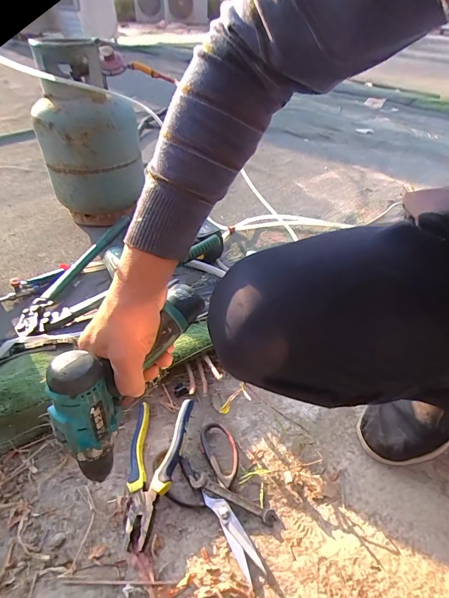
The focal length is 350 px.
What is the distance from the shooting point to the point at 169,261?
1.125 feet

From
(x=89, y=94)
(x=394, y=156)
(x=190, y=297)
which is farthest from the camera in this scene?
(x=394, y=156)

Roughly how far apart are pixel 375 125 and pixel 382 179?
0.774 m

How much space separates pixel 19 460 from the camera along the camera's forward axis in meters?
0.498

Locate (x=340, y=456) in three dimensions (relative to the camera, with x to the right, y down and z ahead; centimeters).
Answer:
(17.0, 23.1, 51.6)

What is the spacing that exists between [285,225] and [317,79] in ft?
2.465

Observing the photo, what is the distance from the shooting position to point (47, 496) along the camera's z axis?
46.5cm

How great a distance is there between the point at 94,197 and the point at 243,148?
0.706 m

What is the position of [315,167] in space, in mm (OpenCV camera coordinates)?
(360, -520, 1394)

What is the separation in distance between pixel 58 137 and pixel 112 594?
874 millimetres

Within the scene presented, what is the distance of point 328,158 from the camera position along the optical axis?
1479mm

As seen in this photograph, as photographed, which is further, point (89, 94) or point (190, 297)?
point (89, 94)

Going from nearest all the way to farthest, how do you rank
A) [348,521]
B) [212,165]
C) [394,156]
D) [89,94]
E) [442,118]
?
1. [212,165]
2. [348,521]
3. [89,94]
4. [394,156]
5. [442,118]

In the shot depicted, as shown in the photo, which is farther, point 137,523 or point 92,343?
point 137,523

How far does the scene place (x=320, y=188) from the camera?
1244 millimetres

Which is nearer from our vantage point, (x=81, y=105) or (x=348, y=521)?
(x=348, y=521)

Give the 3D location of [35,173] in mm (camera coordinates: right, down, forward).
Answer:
(-700, -465, 1304)

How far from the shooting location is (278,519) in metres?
0.451

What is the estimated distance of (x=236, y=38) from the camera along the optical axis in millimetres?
274

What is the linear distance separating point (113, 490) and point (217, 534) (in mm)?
149

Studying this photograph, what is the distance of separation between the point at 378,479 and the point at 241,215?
2.669ft

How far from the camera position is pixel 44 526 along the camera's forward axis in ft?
1.436

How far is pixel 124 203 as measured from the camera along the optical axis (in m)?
0.977
